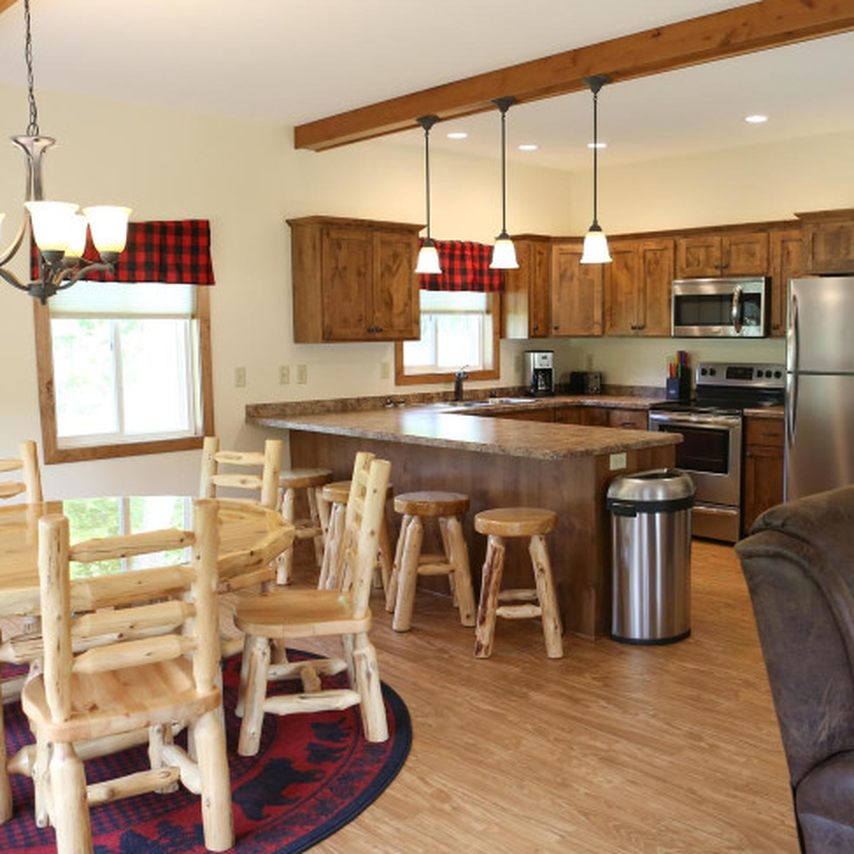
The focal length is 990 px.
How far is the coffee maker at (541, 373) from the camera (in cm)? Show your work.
Edge pixels: (539, 350), (540, 396)
True size ≈ 35.3 cm
Size in pixels = √((540 − 539)² + (396 − 350)²) = 46 px
Distance = focal length × true size ÷ size in pixels = 990 × 35.3 ÷ 46 = 759.7 cm
